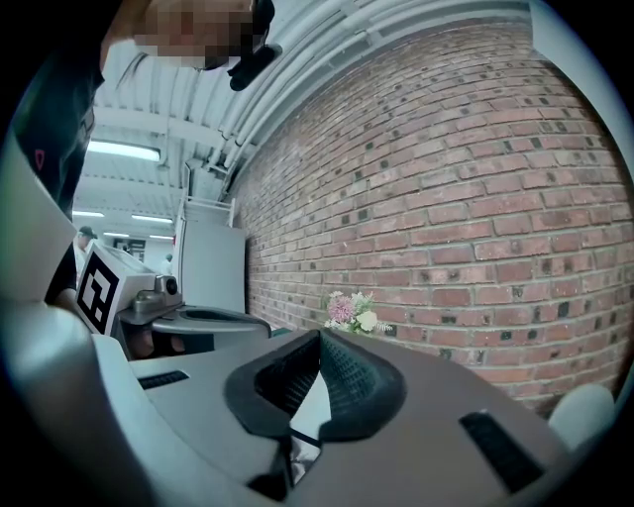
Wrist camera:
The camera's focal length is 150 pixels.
Is the point at <443, 218> less than 20 cm away from where the picture was taken?
A: No B: Yes
A
For my depth test, please say which of the point at <398, 123> and the point at <428, 313> is the farther object.
A: the point at <428, 313> B: the point at <398, 123>
B
how much farther is the point at <267, 259> compared to the point at <370, 167>
A: 189 cm B: 355 cm C: 100 cm D: 53 cm
D
Taking 87 cm as the threshold, is the point at <255, 274> beyond it from the camera?
A: No B: Yes
B
